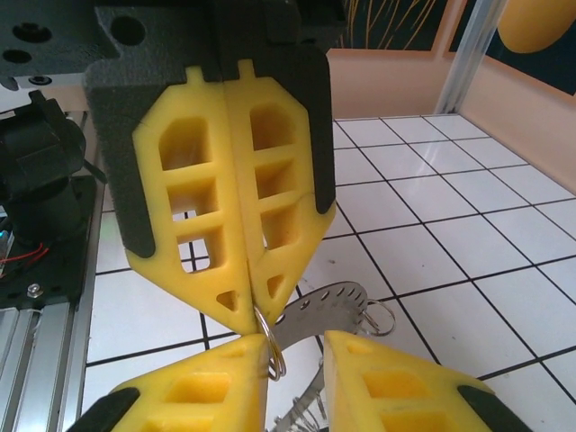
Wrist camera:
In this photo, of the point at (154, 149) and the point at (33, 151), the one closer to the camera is the point at (154, 149).
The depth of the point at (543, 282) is 416 mm.
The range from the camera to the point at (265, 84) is 80 mm.
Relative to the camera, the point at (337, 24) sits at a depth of 112 mm.
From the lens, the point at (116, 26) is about 70 mm away.
